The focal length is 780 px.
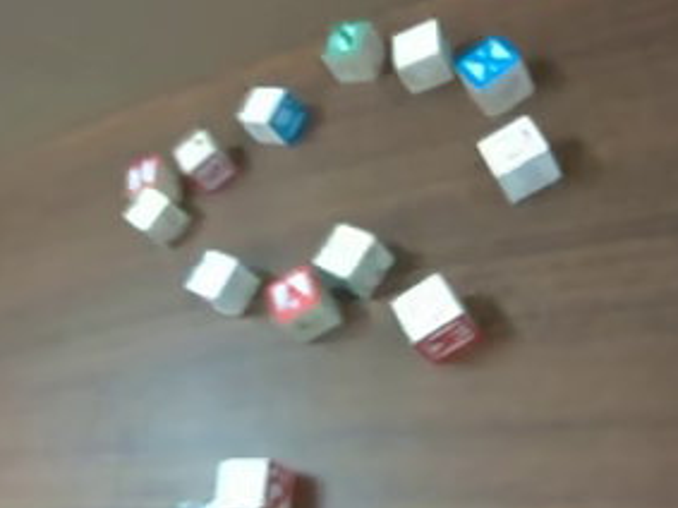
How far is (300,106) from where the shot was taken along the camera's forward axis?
57.6cm

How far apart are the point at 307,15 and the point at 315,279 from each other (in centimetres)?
24.5

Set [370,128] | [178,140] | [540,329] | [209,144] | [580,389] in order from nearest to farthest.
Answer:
[580,389]
[540,329]
[370,128]
[209,144]
[178,140]

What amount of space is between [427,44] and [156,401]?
29.2cm

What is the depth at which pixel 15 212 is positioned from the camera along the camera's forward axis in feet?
2.356

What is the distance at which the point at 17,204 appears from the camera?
72.3 cm

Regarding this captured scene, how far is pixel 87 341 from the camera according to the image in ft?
1.890

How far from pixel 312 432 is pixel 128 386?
16.1 cm

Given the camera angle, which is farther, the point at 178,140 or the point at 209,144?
the point at 178,140

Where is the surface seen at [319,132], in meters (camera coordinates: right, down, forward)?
(-0.016, -0.086, 0.567)

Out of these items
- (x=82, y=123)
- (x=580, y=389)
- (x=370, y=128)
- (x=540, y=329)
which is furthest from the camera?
(x=82, y=123)

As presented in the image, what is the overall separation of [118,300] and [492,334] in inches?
11.63

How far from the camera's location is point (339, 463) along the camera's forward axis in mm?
425

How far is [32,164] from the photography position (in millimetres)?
747

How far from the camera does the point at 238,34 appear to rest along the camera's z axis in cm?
63.0

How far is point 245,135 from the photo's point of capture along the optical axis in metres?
0.605

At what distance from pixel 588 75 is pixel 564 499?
0.807 ft

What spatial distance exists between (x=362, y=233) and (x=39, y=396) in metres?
0.294

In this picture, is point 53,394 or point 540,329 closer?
point 540,329

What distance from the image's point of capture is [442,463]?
0.399 metres

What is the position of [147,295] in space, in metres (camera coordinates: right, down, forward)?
(-0.144, 0.031, 0.569)

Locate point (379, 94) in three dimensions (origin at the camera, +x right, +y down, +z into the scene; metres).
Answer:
(0.026, -0.109, 0.555)

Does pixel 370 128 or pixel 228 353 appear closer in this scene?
pixel 228 353
